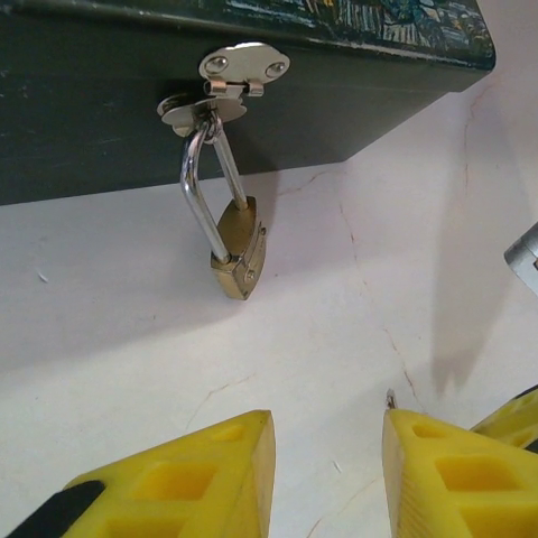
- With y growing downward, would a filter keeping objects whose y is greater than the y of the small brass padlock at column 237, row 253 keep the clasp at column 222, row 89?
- No
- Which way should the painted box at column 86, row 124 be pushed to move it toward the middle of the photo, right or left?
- Right
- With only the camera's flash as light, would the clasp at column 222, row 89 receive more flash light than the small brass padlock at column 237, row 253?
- Yes
